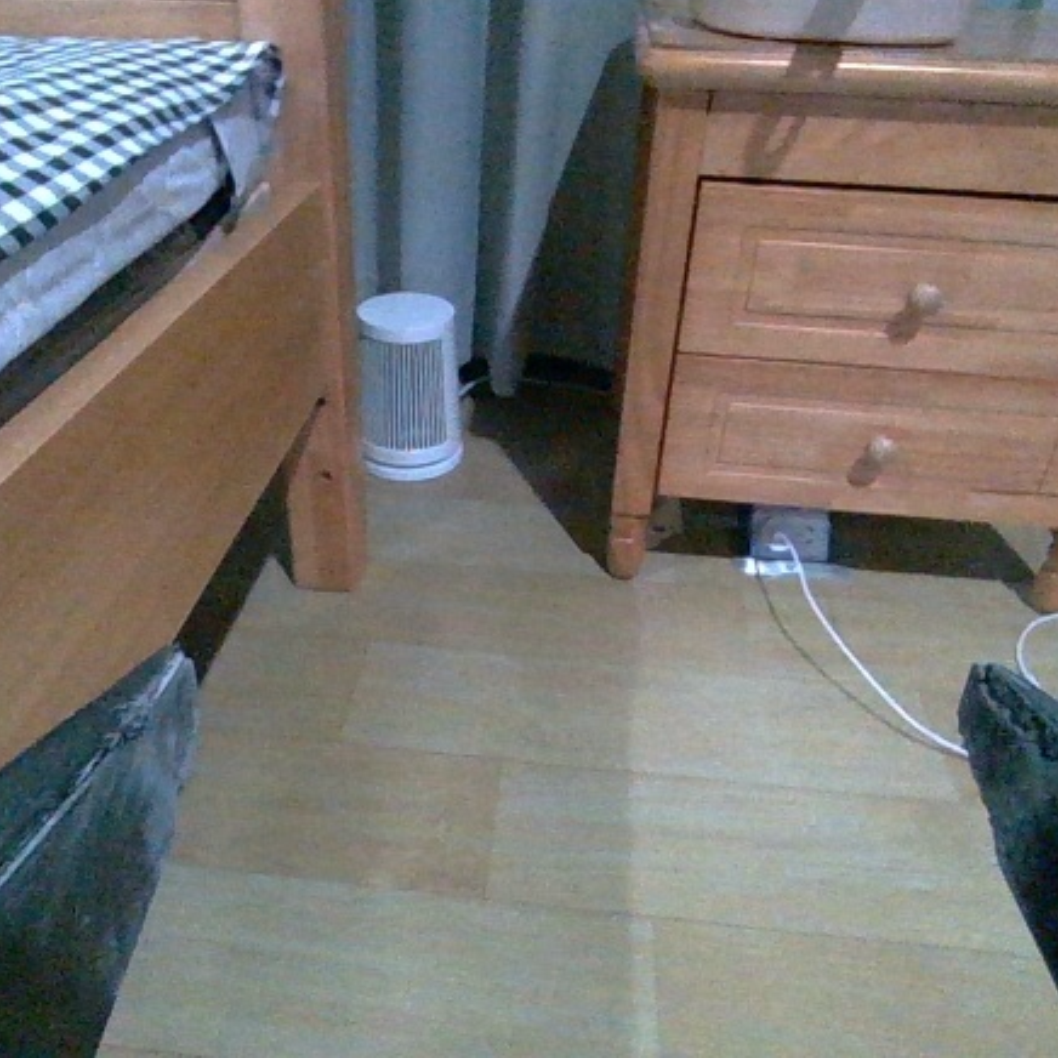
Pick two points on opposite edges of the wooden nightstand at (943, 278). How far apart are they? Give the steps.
True size: about 40.1 cm
Opposite edges: (930, 516), (957, 43)
Size in the image = sqrt((957 - 930)^2 + (516 - 43)^2) = 474 px
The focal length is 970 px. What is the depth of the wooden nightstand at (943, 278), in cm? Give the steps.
Distance = focal length * true size / size in the image = 970 * 40.1 / 474 = 82.1 cm
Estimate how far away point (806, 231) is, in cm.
78.0
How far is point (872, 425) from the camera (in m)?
0.859
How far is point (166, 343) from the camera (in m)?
0.471
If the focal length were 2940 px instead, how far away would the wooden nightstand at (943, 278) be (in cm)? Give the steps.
Distance = focal length * true size / size in the image = 2940 * 40.1 / 474 = 248.7 cm
